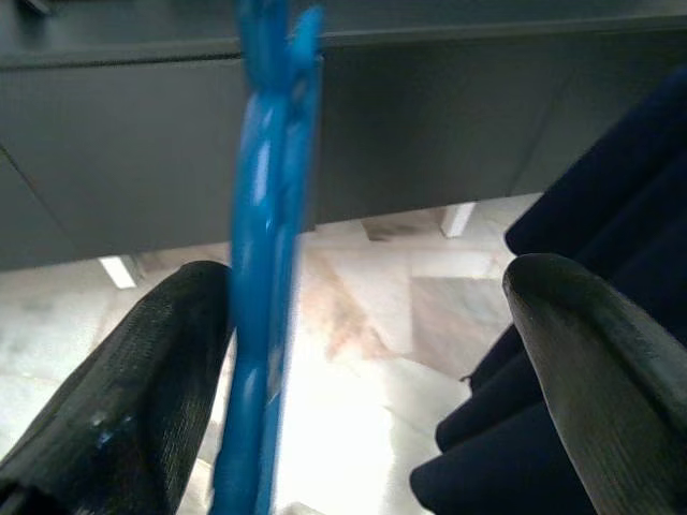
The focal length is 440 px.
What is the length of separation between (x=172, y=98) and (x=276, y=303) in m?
0.466

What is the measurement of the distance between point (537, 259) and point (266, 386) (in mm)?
62

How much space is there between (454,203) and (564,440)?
746 millimetres

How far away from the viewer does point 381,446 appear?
2.450 ft

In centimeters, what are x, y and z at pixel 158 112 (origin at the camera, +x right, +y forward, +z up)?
(-21.0, 47.9, 16.2)

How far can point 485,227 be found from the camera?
103.4 centimetres

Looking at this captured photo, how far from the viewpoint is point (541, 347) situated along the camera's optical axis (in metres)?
0.087

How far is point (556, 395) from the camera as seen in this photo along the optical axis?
82 mm

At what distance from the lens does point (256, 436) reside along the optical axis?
0.069m

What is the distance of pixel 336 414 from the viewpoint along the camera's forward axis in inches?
30.43

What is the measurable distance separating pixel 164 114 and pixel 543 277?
493mm

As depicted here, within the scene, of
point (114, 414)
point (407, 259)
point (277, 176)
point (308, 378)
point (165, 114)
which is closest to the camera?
point (114, 414)

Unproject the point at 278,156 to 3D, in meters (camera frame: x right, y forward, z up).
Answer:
(-0.013, 0.081, 0.019)

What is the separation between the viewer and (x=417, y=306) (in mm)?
906

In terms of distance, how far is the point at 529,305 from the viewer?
9.1cm

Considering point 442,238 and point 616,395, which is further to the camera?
point 442,238

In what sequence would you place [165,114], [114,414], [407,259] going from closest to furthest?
[114,414], [165,114], [407,259]

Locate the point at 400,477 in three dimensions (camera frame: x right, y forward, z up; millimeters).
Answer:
(88, 717, -366)

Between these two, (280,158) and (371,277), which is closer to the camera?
(280,158)

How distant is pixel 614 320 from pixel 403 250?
91.6cm

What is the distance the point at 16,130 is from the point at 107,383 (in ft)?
1.782

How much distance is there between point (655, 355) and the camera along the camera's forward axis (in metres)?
0.061

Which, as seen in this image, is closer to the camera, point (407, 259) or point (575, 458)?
point (575, 458)
